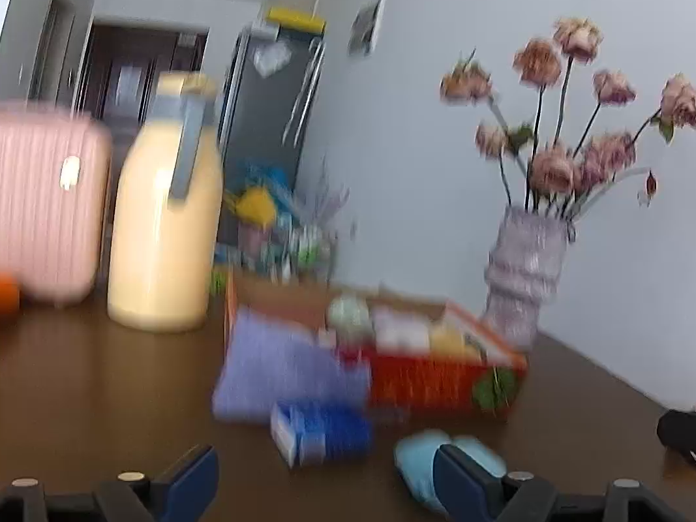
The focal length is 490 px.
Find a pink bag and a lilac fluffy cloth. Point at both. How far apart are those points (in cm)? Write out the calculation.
Pink bag: pixel (5, 189), depth ≈ 49.9 cm
Lilac fluffy cloth: pixel (273, 363), depth ≈ 40.8 cm
Gap across the image ≈ 41.4 cm
Depth gap = 49.9 - 40.8 = 9.1 cm
Distance = sqrt(gap across the image^2 + depth gap^2) = sqrt(41.4^2 + 9.1^2) = 42.4 cm
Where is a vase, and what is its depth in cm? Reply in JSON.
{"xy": [527, 256], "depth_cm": 76.3}
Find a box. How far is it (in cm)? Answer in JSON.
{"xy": [422, 383], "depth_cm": 49.4}
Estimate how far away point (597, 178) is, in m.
0.637
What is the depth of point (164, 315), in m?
0.589
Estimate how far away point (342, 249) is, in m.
2.271
